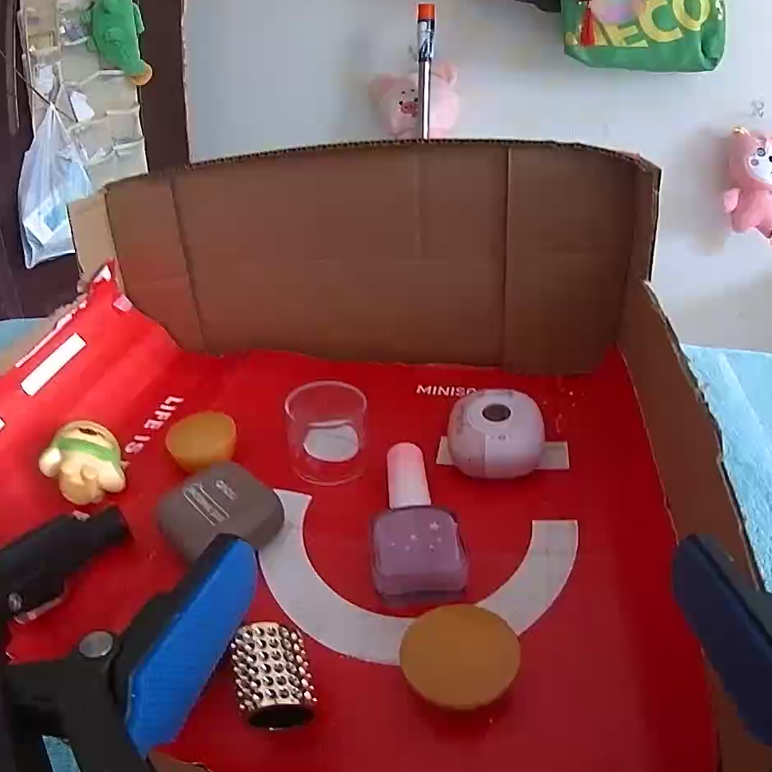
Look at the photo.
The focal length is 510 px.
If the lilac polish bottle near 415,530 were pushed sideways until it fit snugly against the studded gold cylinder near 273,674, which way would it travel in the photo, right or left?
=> left
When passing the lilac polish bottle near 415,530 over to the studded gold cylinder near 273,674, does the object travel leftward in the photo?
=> yes
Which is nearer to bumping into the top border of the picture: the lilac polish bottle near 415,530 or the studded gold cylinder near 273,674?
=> the lilac polish bottle
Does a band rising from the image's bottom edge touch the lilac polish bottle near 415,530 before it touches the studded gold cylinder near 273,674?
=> no
